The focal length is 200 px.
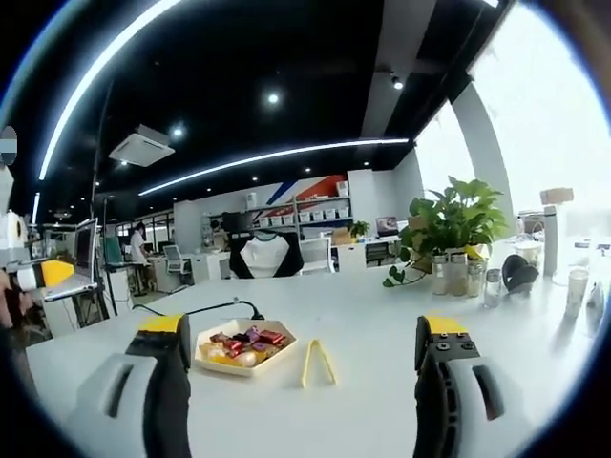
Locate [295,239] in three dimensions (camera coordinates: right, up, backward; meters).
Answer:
(-0.047, -0.073, -1.235)

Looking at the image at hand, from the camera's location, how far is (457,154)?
2.111 meters

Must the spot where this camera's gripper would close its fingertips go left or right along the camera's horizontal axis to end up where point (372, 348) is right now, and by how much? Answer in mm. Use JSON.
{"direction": "right", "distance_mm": 119}

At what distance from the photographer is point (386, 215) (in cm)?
476.4

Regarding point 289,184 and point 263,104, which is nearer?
point 263,104

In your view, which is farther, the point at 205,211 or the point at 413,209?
the point at 205,211

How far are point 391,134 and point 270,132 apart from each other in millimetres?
2460

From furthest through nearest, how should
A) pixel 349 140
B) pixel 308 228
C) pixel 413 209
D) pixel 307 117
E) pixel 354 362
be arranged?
pixel 308 228
pixel 349 140
pixel 307 117
pixel 413 209
pixel 354 362

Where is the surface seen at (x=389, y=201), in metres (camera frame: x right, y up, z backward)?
(2.217, 0.671, -4.768)

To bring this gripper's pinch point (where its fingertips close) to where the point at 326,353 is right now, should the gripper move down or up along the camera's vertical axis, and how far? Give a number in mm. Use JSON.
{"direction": "down", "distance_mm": 182}

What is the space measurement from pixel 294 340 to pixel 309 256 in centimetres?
209.8

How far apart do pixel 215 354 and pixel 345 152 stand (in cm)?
484.6

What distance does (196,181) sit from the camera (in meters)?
4.730

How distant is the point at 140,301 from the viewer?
2.653 m

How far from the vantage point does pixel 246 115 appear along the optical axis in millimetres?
2759

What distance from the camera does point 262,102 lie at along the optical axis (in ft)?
8.200

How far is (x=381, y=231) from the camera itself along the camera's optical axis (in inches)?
118.67

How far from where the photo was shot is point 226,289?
2.930 ft

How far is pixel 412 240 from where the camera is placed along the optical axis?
60.1 cm

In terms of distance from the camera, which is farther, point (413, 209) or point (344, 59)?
point (344, 59)

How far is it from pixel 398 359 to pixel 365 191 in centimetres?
498.7

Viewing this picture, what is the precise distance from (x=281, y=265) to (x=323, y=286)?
42.0 centimetres

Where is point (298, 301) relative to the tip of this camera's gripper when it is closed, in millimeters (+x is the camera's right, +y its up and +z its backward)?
(-28, -198, -528)

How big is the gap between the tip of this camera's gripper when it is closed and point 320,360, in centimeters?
25.6

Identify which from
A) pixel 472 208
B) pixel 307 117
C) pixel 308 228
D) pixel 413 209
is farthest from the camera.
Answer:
pixel 308 228

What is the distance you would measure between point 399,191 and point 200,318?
505.1 cm

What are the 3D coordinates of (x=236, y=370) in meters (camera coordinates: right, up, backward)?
(-0.106, -0.228, -0.248)
